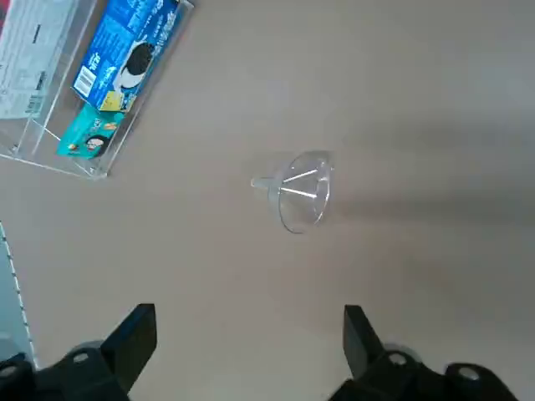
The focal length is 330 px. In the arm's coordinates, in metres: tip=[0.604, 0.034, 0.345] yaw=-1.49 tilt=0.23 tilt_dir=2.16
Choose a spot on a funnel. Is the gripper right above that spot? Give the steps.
Funnel: at (301, 195)
Spot straight below the gripper: (313, 185)
Offset right in the image ≈ -0.018 m
Offset up in the image ≈ -0.017 m
Image right, in the arm's axes = (cos(yaw), sin(yaw)) = (cos(-1.49), sin(-1.49)) = (0.081, -0.997)
Image up, in the arm's axes = (-sin(yaw), cos(yaw)) = (0.997, 0.081)
Move = offset right * image right + offset up * image up = -0.018 * (0.081, -0.997) + (-0.017) * (0.997, 0.081) = (-0.018, 0.017) m
New position = tip + move = (0.604, 0.034) + (-0.018, 0.017) = (0.586, 0.051) m
Distance to move = sqrt((-0.018)^2 + 0.017^2) = 0.025 m
Lined up (within 0.02 m)? 0.025 >= 0.02, so no
